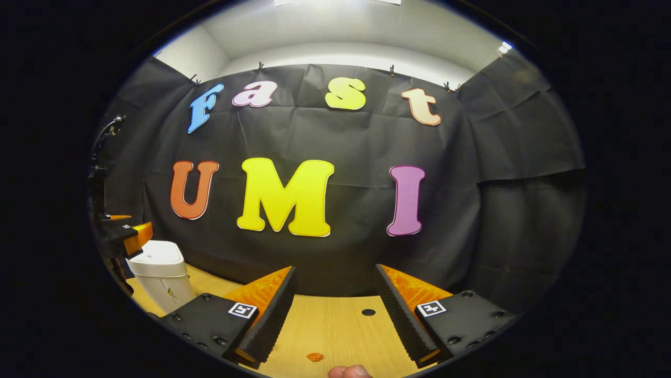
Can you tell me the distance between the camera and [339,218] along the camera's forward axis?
0.587 metres

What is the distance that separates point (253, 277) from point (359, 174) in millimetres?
650

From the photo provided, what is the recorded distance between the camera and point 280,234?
0.568m

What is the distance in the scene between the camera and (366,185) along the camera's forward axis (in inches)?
23.94

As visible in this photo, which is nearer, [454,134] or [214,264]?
[214,264]

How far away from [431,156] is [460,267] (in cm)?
66.0

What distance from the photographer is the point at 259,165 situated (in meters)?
0.593

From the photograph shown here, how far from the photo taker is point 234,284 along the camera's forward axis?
1.832 feet

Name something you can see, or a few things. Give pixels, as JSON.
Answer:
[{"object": "wall", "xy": [498, 210]}, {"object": "table", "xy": [335, 325]}]

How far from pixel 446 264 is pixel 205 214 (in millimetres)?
1114

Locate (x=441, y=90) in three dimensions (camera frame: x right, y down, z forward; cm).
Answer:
(75.2, -84.2, 78.9)

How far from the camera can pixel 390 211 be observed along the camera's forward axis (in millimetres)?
600

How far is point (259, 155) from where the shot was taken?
60.2 centimetres

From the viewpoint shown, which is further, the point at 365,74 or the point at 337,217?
the point at 365,74

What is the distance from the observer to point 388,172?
0.626 meters

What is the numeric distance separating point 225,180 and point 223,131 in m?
0.268

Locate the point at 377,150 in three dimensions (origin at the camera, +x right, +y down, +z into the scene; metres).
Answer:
(0.168, -0.203, 0.652)

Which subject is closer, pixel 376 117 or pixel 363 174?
pixel 363 174
